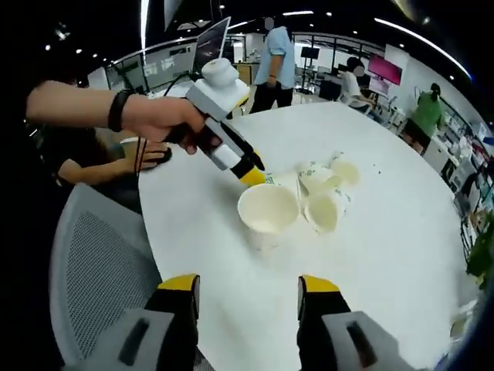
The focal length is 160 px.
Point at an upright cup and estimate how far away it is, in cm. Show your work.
Location: (268, 209)
Edge pixels: (244, 223), (298, 203)
Apparent size = sqrt((298 - 244)^2 + (223 - 203)^2) = 58 px
Actual size: about 7.3 cm
Distance = focal length * actual size / apparent size = 160 * 7.3 / 58 = 20.1 cm
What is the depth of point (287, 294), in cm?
20.4
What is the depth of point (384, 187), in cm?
34.0
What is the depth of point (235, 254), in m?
0.249
